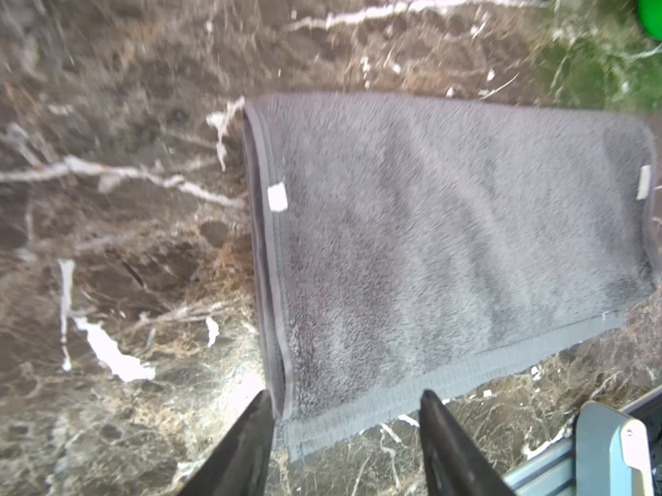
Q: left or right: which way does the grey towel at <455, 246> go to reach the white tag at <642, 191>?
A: right
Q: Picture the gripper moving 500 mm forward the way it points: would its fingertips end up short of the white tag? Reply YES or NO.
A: NO
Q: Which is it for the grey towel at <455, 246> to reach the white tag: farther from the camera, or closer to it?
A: farther
